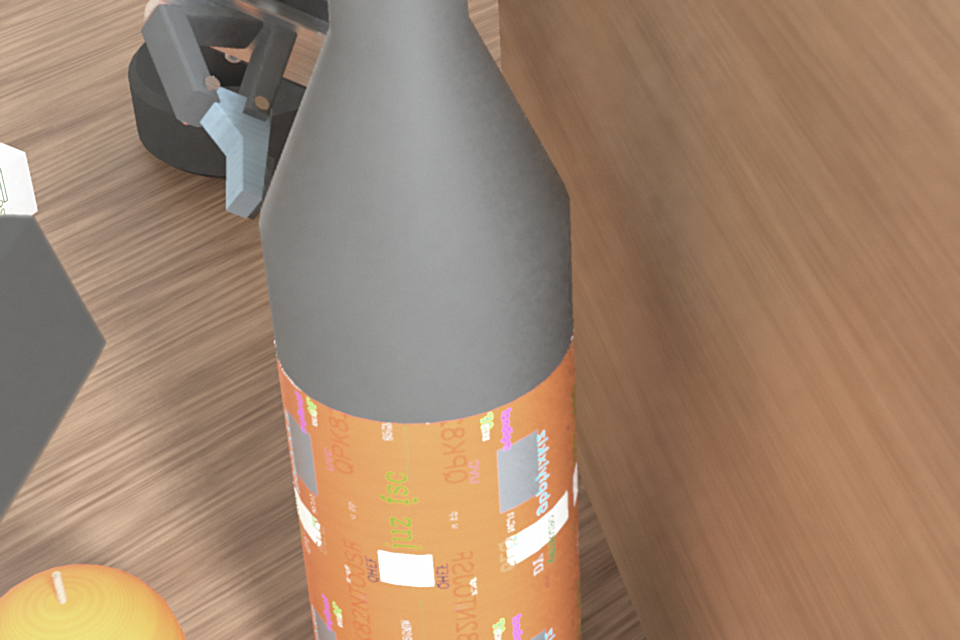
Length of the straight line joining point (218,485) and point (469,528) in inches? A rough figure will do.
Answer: 8
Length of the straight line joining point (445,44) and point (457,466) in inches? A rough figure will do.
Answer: 4
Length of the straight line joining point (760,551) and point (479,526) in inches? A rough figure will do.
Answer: 3
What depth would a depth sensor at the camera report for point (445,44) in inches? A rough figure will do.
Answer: 18
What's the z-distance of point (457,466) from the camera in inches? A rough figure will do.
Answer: 19
